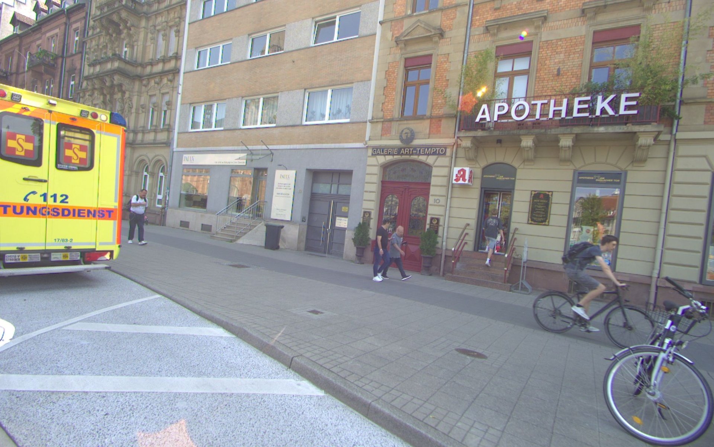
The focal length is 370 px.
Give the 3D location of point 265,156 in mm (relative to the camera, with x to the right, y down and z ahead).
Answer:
(-4493, -3566, 17733)

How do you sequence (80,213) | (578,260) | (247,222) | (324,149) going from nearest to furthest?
(80,213) < (578,260) < (324,149) < (247,222)

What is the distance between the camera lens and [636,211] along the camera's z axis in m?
10.1

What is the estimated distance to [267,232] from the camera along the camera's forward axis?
15.4 meters

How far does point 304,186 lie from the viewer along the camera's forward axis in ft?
53.8

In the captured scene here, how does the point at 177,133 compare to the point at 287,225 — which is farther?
the point at 177,133

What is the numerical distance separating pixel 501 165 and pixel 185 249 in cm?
1085

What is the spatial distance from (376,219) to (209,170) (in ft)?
47.4

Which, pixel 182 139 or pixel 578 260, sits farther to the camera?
pixel 182 139

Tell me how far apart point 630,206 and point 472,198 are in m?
4.33

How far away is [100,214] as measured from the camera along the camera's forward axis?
20.0ft

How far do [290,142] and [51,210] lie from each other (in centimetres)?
1205

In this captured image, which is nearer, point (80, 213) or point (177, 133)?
point (80, 213)

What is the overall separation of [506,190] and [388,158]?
4.39 m

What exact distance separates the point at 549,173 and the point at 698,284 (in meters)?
4.51

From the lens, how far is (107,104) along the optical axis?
85.6ft

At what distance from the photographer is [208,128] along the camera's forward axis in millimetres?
20395

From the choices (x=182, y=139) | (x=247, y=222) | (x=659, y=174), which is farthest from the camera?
(x=182, y=139)

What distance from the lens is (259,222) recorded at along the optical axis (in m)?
17.1

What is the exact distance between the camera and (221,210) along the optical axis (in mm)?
19280

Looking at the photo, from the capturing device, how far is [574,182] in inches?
426

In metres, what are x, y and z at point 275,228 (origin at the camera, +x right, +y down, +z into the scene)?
(-3.51, -0.19, 15.39)

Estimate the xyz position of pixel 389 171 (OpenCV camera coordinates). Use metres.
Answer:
(1.19, -2.33, 14.32)
